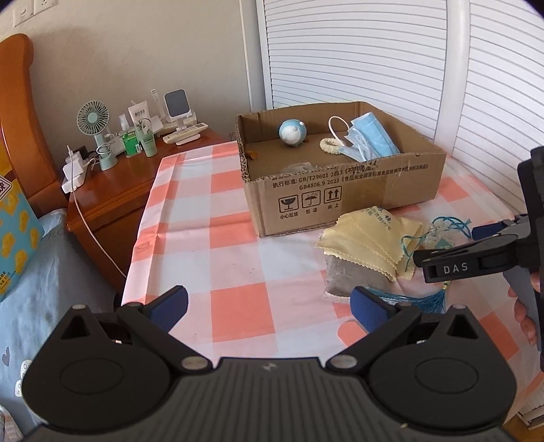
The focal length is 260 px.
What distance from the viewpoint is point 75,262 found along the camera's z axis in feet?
1.491

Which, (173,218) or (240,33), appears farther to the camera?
(240,33)

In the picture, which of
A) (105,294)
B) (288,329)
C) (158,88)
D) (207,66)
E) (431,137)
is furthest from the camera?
(207,66)

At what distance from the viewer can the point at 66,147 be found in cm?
64.2

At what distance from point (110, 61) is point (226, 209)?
753mm

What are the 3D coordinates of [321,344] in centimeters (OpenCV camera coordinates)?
(4.2, 9.5, 18.8)

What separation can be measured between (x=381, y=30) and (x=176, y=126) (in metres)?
0.657

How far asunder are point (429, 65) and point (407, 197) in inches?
14.79

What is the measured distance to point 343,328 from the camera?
7.69 inches

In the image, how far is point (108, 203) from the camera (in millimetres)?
486

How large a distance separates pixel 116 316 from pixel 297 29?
0.891 meters

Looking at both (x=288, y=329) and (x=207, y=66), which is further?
(x=207, y=66)

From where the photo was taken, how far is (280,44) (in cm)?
73.9

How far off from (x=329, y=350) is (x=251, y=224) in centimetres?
17.1

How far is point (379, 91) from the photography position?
1.773ft

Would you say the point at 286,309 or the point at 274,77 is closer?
the point at 286,309

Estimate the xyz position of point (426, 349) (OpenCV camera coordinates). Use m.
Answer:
(0.045, 0.035, 0.056)

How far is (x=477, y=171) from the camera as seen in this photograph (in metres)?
0.382

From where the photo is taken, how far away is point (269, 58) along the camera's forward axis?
83.0 centimetres

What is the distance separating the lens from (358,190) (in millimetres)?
259

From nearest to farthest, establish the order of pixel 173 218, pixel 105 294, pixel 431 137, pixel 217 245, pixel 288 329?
pixel 288 329
pixel 217 245
pixel 173 218
pixel 431 137
pixel 105 294

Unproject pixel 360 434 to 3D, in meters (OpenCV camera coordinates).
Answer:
(0.017, 0.040, 0.034)

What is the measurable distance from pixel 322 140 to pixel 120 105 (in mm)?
728
